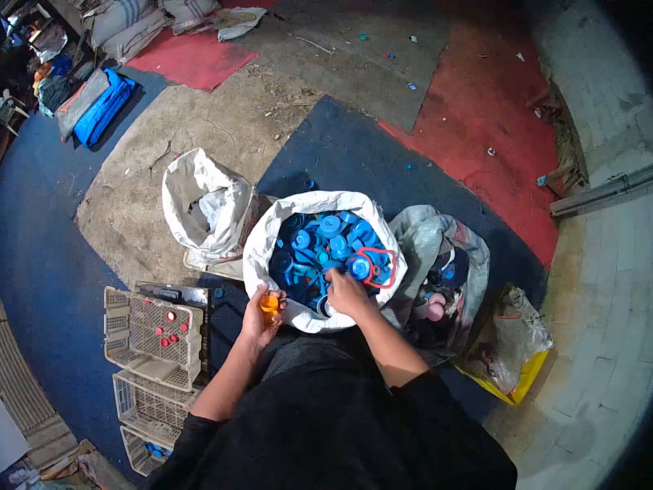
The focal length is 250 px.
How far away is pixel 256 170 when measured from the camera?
1.441 metres

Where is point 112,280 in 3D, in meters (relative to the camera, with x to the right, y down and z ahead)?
(-1.492, 0.257, 1.273)

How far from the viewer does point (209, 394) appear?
14.68 inches

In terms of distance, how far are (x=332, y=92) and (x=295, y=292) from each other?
5.194 ft

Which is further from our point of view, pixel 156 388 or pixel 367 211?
pixel 156 388

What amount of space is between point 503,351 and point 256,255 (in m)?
1.100

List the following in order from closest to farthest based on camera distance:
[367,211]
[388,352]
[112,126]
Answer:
[388,352], [367,211], [112,126]

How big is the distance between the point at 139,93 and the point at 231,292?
1780mm

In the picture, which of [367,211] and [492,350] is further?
[492,350]

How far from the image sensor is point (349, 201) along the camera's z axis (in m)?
0.593

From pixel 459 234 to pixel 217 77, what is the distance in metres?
1.923

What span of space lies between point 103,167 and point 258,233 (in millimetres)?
1790

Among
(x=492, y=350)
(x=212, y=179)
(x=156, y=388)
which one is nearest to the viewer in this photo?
(x=212, y=179)

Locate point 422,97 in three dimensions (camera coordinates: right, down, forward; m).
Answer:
(0.840, -1.231, 1.736)

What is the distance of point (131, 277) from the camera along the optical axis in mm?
1306

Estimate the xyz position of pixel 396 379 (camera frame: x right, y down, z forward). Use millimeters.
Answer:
(139, 253, 414)

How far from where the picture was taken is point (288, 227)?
25.10 inches

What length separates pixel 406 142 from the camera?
62.12 inches

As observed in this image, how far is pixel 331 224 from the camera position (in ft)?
2.086

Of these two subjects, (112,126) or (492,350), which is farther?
(112,126)

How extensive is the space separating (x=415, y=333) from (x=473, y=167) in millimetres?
1499

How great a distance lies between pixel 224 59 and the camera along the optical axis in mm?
1465

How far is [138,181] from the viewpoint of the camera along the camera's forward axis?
1.344 m
